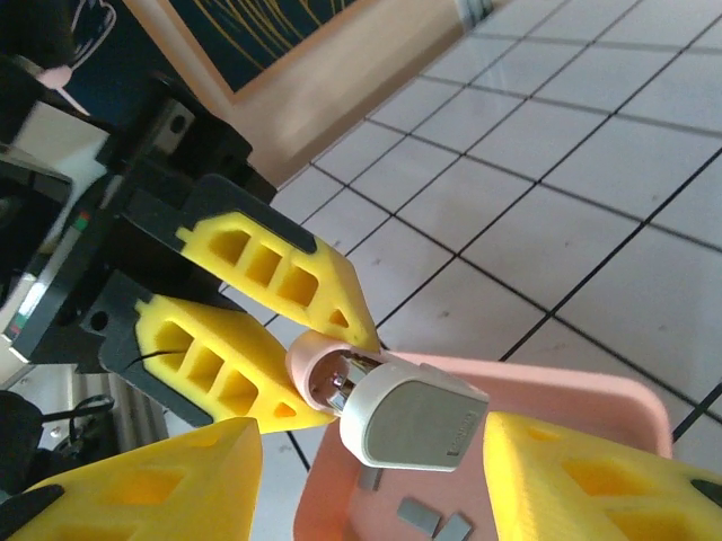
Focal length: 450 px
what sideways move puts the gripper in line with the pink tray at column 587, row 389? [millimetres] Use a full sentence. Answer: The TCP must translate sideways to align with the pink tray at column 587, row 389, by 119 millimeters right.
From the fingertips, how would one move along the gripper's axes to arrive at the staples at column 423, row 517? [millimetres] Use a full sentence. Answer: Seen from the gripper's frame, the fingertips reach the staples at column 423, row 517 by moving 34 millimeters right, 171 millimeters down and 101 millimeters forward.
What advance is still needed to bring the fingertips level with the pink tray at column 587, row 389? [millimetres] Use a full sentence. Answer: In the gripper's forward direction, the gap from the tips to the pink tray at column 587, row 389 measures 118 millimeters.
